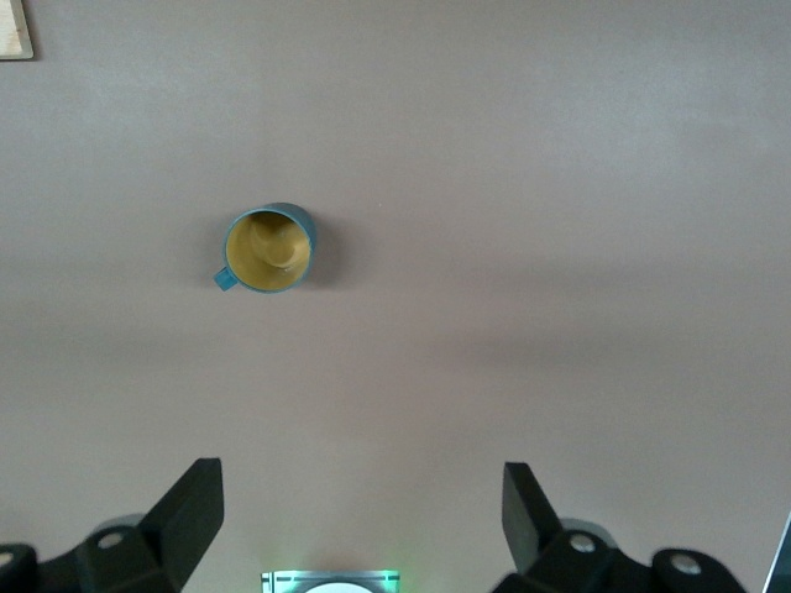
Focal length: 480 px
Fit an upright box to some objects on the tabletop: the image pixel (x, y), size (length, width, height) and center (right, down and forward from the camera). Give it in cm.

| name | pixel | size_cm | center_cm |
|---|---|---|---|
| blue mug | [268, 248] | [9.2, 8.8, 8.7] | [-12.9, -5.3, 49.9] |

